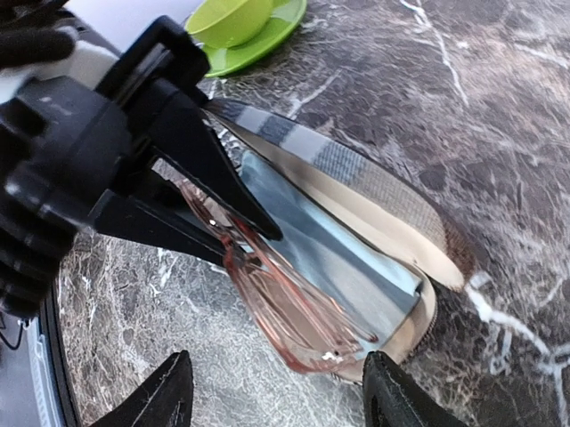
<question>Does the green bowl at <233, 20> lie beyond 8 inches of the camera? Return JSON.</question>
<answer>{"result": true}</answer>
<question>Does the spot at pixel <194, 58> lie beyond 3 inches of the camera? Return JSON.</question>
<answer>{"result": true}</answer>
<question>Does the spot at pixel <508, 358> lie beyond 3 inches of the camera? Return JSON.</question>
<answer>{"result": true}</answer>
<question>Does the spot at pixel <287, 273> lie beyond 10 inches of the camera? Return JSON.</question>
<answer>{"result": false}</answer>
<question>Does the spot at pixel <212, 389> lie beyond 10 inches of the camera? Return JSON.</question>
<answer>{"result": false}</answer>
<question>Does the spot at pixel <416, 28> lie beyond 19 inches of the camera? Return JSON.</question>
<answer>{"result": false}</answer>
